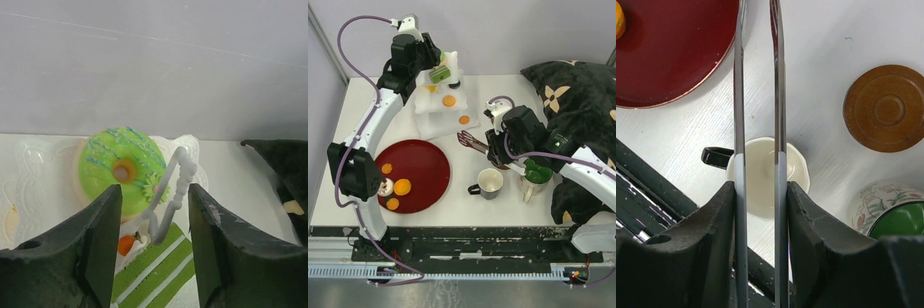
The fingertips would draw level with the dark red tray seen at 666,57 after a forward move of 10.6 in.
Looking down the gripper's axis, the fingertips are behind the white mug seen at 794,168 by 3.1 in.
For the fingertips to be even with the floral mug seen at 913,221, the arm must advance 1.9 in.
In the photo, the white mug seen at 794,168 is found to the right of the gripper.
